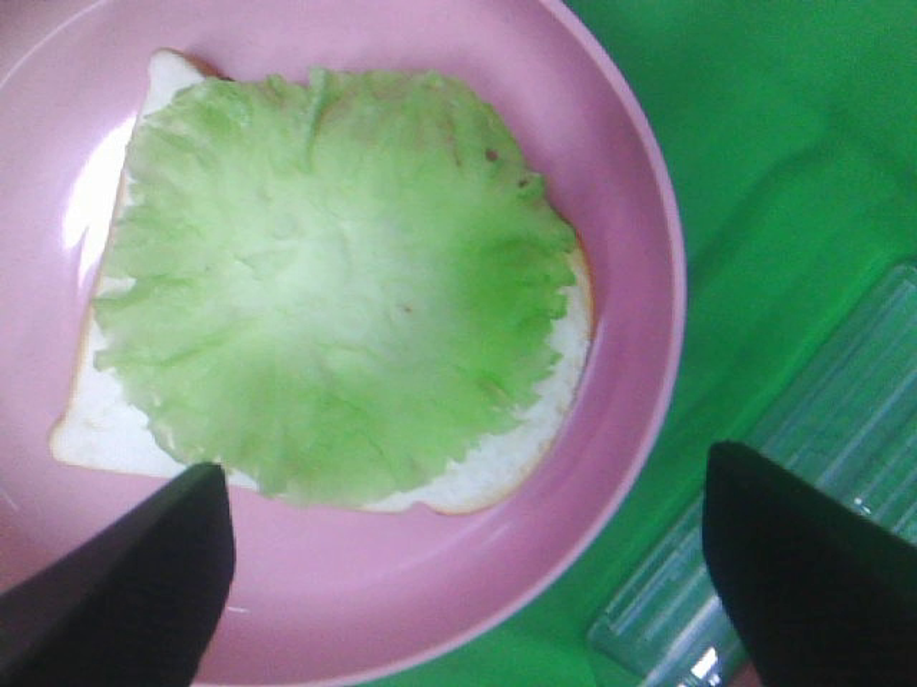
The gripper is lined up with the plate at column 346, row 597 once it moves 1.3 inches to the left and 3.5 inches down.
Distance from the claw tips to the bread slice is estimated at 4.4 inches.
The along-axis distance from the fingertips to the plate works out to 3.0 inches.
